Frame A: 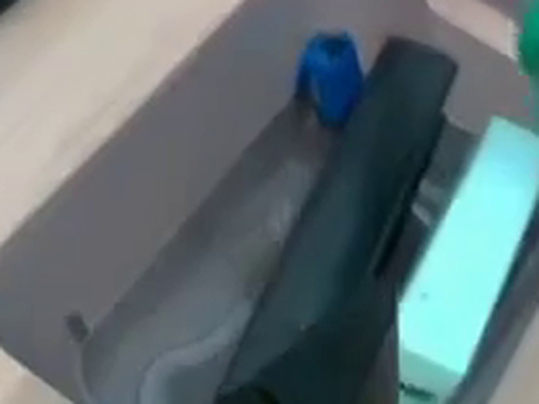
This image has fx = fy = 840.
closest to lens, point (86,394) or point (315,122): point (86,394)
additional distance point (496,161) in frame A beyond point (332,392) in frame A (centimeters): 22.6
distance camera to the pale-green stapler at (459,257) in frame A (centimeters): 27.2
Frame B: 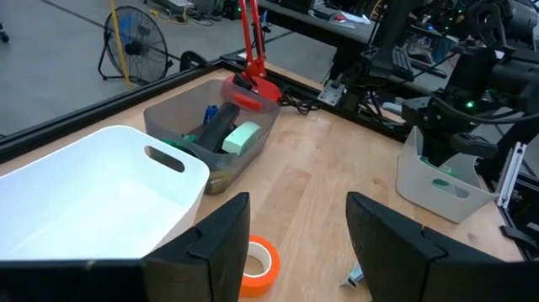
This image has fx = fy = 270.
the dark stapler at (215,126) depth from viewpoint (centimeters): 42.8
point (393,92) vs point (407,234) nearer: point (407,234)
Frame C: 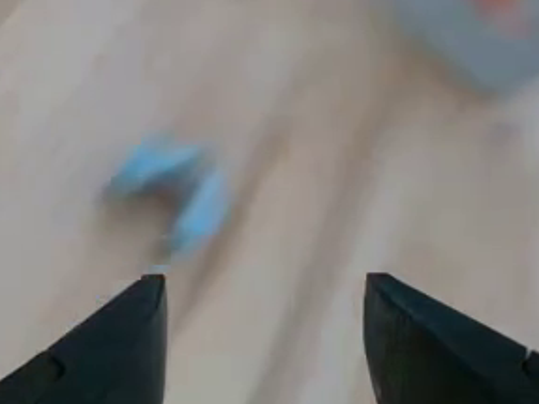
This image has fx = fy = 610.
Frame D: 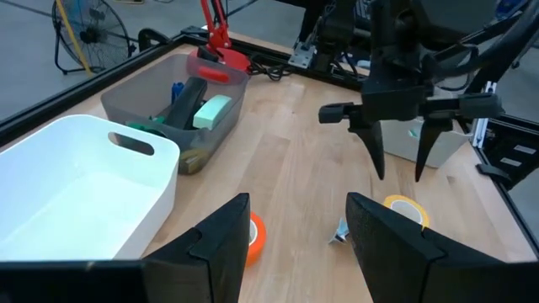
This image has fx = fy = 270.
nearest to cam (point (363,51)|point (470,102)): point (470,102)
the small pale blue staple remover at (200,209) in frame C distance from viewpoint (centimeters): 30.4
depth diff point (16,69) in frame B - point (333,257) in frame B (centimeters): 166.8
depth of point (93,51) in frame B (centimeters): 257.9
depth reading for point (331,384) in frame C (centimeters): 30.3
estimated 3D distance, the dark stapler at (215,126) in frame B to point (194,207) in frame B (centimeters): 16.6
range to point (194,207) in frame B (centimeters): 29.7
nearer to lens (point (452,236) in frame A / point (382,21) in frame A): point (452,236) in frame A
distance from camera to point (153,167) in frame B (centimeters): 33.6
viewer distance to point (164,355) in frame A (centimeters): 31.1
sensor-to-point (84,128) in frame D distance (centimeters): 30.3
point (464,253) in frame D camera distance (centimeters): 6.0
